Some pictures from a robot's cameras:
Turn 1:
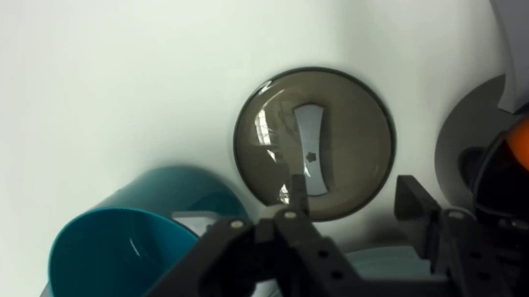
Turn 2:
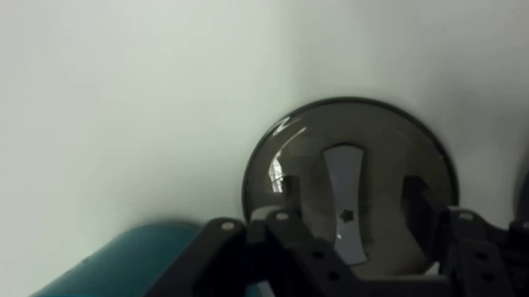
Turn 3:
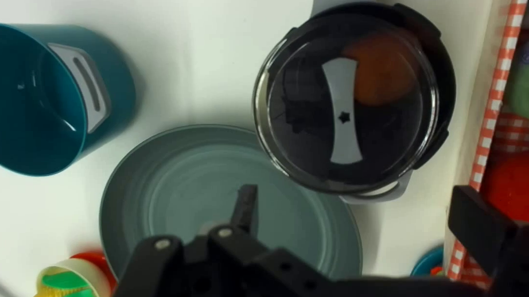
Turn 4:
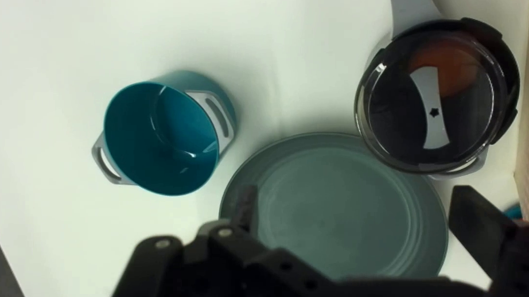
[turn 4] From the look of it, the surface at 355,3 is 0.333 metres from the camera.
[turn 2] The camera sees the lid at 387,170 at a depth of 0.183 metres.
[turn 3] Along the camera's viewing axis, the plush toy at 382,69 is 0.207 metres out.
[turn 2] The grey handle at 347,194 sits 0.179 metres from the camera.
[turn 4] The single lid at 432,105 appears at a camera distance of 0.261 metres.
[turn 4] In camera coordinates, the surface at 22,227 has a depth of 0.545 metres.
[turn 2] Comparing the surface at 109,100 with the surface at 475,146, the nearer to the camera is the surface at 475,146.
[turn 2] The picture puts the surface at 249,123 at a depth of 0.195 metres.
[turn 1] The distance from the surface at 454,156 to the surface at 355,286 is 0.142 metres.
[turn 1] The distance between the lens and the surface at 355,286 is 0.082 metres.
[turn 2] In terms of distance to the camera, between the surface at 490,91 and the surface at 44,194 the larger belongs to the surface at 44,194.
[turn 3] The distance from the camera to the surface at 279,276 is 0.088 metres.
